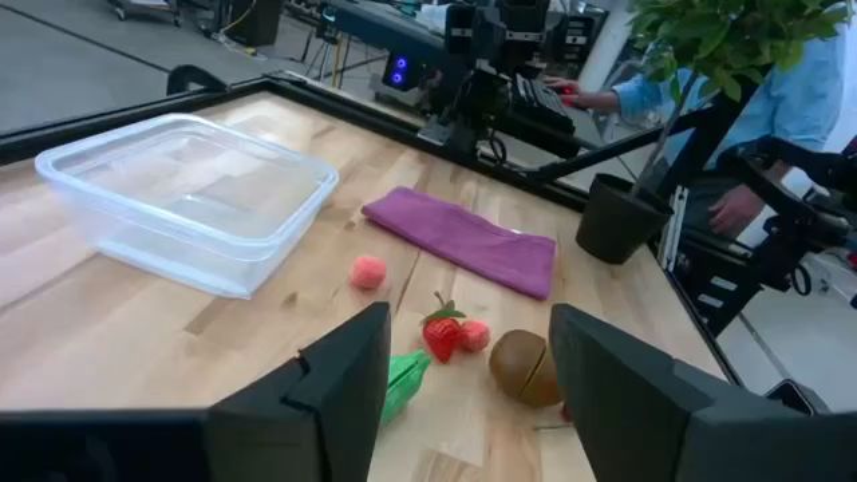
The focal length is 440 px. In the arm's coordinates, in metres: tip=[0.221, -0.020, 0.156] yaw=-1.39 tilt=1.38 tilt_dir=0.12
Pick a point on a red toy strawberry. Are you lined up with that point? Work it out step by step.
Red toy strawberry: pixel (442, 328)
Spot straight below the gripper: below the picture
Gap right in the picture: about 0.050 m
Gap up in the picture: about 0.186 m
Picture right, in the arm's axes = (cos(yaw), sin(yaw)) = (cos(-1.39), sin(-1.39)) = (0.180, -0.984)
Picture up, in the arm's axes = (-sin(yaw), cos(yaw)) = (0.984, 0.180)
Move = gap right * picture right + gap up * picture up = 0.050 * (0.180, -0.984) + 0.186 * (0.984, 0.180) = (0.192, -0.016) m
New position = tip + move = (0.221, -0.020) + (0.192, -0.016) = (0.413, -0.036) m
Length of the move = sqrt(0.192^2 + (-0.016)^2) = 0.193 m
Lined up (within 0.02 m)? 0.193 >= 0.02, so no
